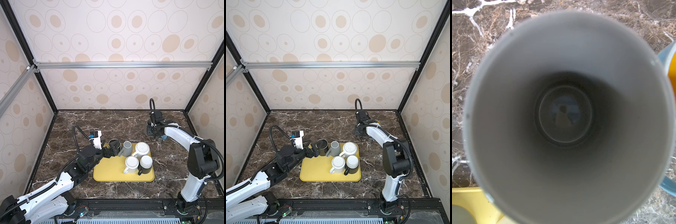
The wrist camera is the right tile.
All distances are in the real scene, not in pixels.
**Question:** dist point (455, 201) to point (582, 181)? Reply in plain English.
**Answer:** Roughly 21.9 cm.

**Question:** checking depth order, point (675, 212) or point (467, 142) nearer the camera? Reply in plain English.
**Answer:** Point (467, 142) is in front.

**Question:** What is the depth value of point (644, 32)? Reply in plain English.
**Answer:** The depth is 19.6 cm.

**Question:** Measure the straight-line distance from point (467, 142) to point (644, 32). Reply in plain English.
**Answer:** Estimated: 26.0 cm.

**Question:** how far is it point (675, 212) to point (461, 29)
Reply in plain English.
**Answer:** Just about 42.6 cm.

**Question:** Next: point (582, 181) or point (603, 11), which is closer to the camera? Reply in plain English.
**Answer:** Should be point (582, 181).

